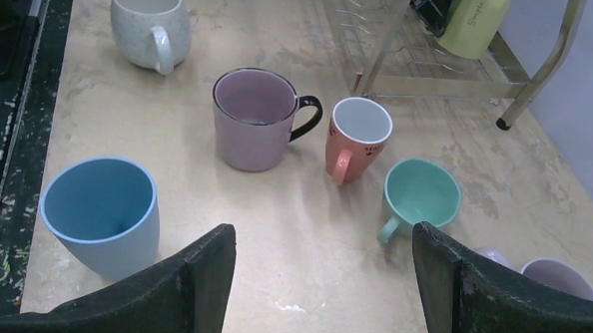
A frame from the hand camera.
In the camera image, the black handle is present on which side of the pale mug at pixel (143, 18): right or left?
Right

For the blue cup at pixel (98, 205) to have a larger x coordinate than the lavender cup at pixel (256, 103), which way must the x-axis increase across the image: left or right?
Left

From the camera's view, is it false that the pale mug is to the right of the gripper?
Yes

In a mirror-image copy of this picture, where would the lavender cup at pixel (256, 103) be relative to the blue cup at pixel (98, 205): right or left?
Left

